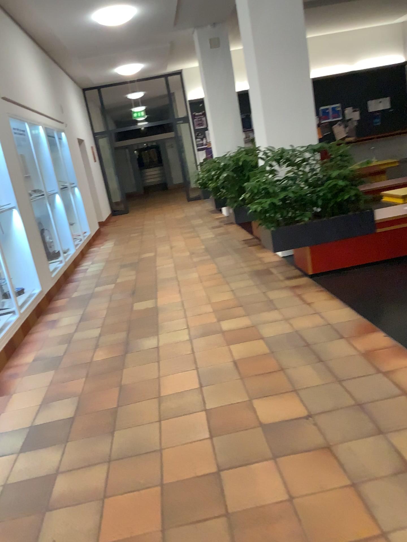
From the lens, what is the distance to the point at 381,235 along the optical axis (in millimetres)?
4230

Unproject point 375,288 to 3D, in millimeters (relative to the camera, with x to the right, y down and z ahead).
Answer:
(1440, 191, 3766)

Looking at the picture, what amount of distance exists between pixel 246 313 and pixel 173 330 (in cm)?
61

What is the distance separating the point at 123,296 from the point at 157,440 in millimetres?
2695

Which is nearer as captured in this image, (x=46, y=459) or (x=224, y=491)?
(x=224, y=491)

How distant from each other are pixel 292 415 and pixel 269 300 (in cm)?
171

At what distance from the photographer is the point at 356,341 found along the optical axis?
9.53 feet

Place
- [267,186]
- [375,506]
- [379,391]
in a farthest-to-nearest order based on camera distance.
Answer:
[267,186] → [379,391] → [375,506]

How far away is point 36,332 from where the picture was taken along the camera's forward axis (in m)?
4.19

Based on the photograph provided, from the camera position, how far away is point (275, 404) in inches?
93.7

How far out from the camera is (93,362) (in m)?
3.34

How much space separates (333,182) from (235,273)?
55.0 inches

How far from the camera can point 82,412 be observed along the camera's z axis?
8.69 ft

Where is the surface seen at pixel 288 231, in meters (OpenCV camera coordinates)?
(0.80, -0.32, 4.21)

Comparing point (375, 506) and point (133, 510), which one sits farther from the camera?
point (133, 510)

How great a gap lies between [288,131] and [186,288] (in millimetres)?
1920

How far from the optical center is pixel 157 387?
2795mm

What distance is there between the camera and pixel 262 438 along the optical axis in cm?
213

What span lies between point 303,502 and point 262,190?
306 centimetres

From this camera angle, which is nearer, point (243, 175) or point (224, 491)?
point (224, 491)

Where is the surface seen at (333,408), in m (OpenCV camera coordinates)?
(0.65, 0.72, 2.25)

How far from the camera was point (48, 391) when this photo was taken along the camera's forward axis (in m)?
3.00

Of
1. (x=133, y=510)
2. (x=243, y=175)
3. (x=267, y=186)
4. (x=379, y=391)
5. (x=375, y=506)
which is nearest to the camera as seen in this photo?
(x=375, y=506)
